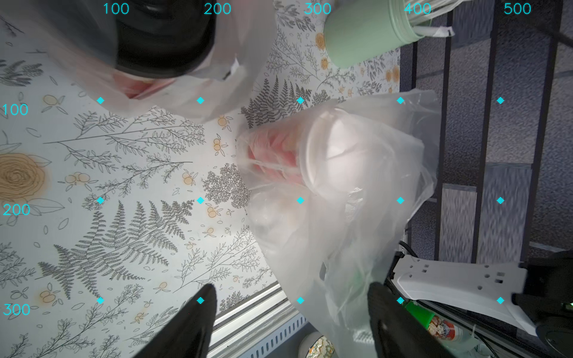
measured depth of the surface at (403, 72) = 65 centimetres.
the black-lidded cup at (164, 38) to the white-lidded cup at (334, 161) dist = 14 centimetres.
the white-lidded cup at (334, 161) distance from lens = 18 centimetres.
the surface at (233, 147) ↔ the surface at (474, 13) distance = 67 centimetres.
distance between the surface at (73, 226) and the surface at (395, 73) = 72 centimetres.
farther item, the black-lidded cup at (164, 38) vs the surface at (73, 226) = The surface at (73, 226).
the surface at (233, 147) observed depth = 32 centimetres.
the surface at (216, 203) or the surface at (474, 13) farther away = The surface at (474, 13).
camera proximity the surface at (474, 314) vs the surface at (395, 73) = The surface at (474, 314).
